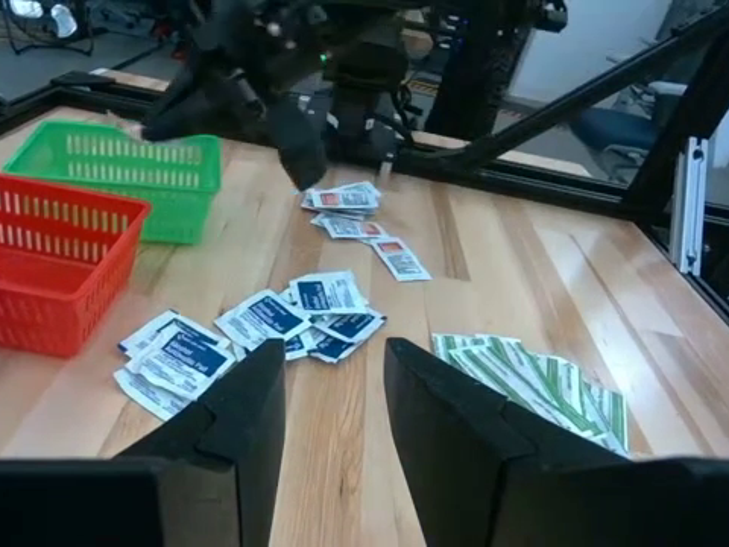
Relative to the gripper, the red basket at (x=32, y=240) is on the left.
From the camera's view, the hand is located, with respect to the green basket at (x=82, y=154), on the right.
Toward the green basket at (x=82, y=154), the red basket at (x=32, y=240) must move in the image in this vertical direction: up.
